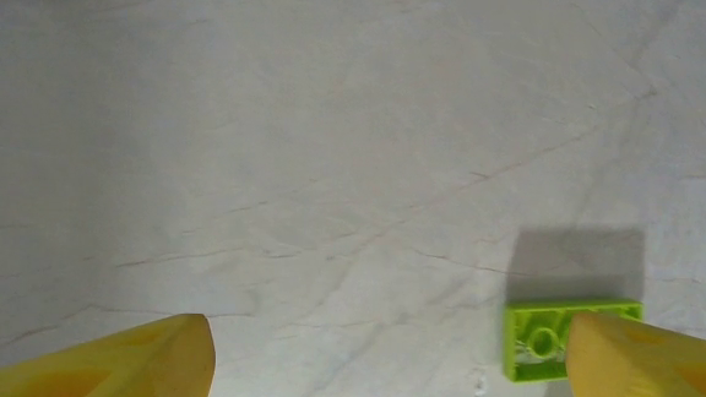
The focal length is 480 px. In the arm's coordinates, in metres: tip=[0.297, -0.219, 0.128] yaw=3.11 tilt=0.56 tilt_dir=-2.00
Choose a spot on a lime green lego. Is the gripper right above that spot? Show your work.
Lime green lego: at (535, 325)
Spot straight below the gripper: (324, 260)
Error right in the image ≈ 0.090 m
Error up in the image ≈ -0.030 m
Image right, in the arm's axes = (cos(yaw), sin(yaw)) = (cos(3.11), sin(3.11)) = (-1.000, 0.032)
Image up, in the arm's axes = (-sin(yaw), cos(yaw)) = (-0.032, -1.000)
Move = error right × image right + error up × image up = 0.090 × (-1.000, 0.032) + (-0.030) × (-0.032, -1.000) = (-0.089, 0.033) m
Target = tip + move = (0.297, -0.219) + (-0.089, 0.033) = (0.208, -0.186) m
Length of the move = √((-0.089)² + 0.033²) = 0.095 m
Lined up (within 0.02 m)? 0.095 ≥ 0.02, so no
